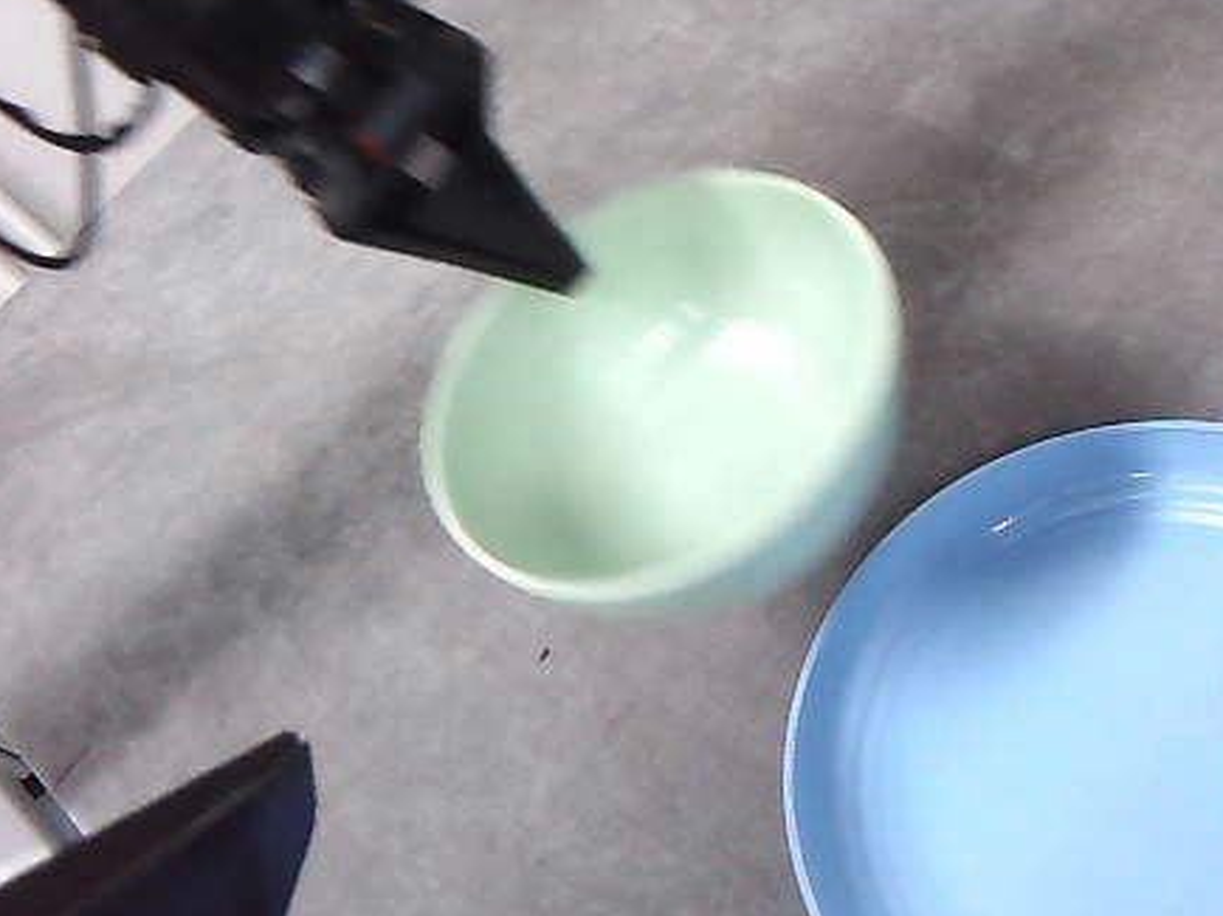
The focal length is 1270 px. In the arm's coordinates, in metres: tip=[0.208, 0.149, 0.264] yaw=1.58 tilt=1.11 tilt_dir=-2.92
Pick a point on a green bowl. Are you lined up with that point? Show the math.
Green bowl: pixel (669, 398)
Where the gripper would land if lowered vertically: below the image
Gap right in the image ~ -0.107 m
Gap up in the image ~ 0.225 m
Image right, in the arm's axes = (cos(yaw), sin(yaw)) = (cos(1.58), sin(1.58)) = (-0.009, 1.000)
Image up, in the arm's axes = (-sin(yaw), cos(yaw)) = (-1.000, -0.009)
Move = gap right * image right + gap up * image up = -0.107 * (-0.009, 1.000) + 0.225 * (-1.000, -0.009) = (-0.224, -0.109) m
Target = tip + move = (0.208, 0.149) + (-0.224, -0.109) = (-0.016, 0.040) m
Distance to move = sqrt((-0.224)**2 + (-0.109)**2) = 0.249 m
Lined up (within 0.02 m)? 0.249 >= 0.02, so no
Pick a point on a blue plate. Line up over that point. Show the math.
Blue plate: pixel (1179, 765)
Where the gripper would land if lowered vertically: below the image
Gap right in the image ~ 0.022 m
Gap up in the image ~ 0.105 m
Image right, in the arm's axes = (cos(yaw), sin(yaw)) = (cos(1.58), sin(1.58)) = (-0.009, 1.000)
Image up, in the arm's axes = (-sin(yaw), cos(yaw)) = (-1.000, -0.009)
Move = gap right * image right + gap up * image up = 0.022 * (-0.009, 1.000) + 0.105 * (-1.000, -0.009) = (-0.105, 0.021) m
Target = tip + move = (0.208, 0.149) + (-0.105, 0.021) = (0.103, 0.170) m
Distance to move = sqrt((-0.105)**2 + 0.021**2) = 0.107 m
Lined up before the move (within 0.02 m)? 0.107 >= 0.02, so no
